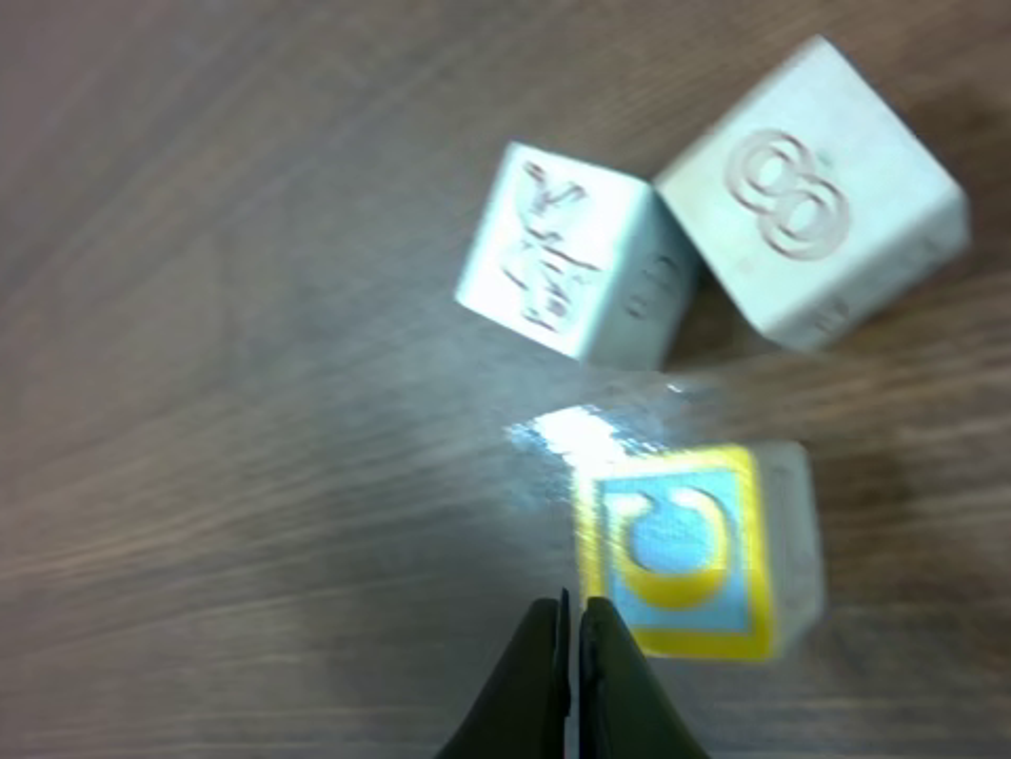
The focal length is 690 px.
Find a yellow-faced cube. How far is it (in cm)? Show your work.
Pixel: (694, 517)
Opposite edges: (686, 452), (712, 657)
Apparent span = sqrt((712 - 686)**2 + (657 - 452)**2) = 207 px
True span ~ 2.8 cm
Distance from the camera = focal length * true span / apparent span = 690 * 2.8 / 207 = 9.3 cm
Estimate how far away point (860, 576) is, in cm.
11.3
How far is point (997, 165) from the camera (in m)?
0.106
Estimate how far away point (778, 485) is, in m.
0.102
